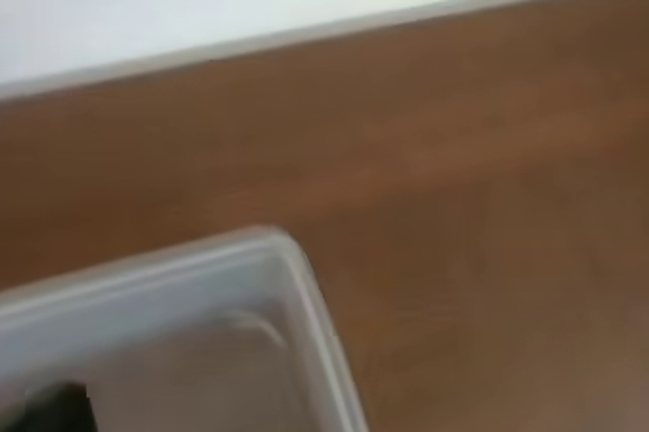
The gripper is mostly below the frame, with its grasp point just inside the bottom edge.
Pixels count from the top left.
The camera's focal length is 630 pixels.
the container at pixel x=187, y=327 lateral side relative to the gripper: left
fingertips to the container at pixel x=187, y=327 along approach axis (cm): 24.9
